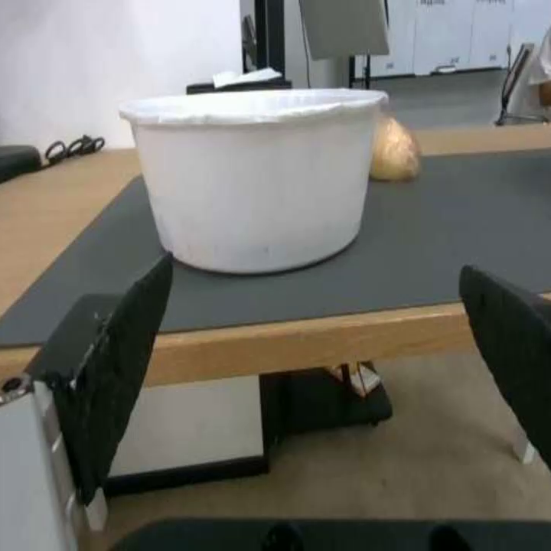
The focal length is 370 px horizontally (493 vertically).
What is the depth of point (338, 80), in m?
2.877
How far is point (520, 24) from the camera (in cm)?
286.2
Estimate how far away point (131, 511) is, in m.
1.051
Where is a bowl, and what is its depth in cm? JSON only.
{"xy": [255, 184], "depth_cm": 25.7}
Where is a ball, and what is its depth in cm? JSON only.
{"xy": [392, 148], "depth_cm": 48.0}
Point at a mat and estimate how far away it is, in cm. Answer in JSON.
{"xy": [492, 220], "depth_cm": 38.0}
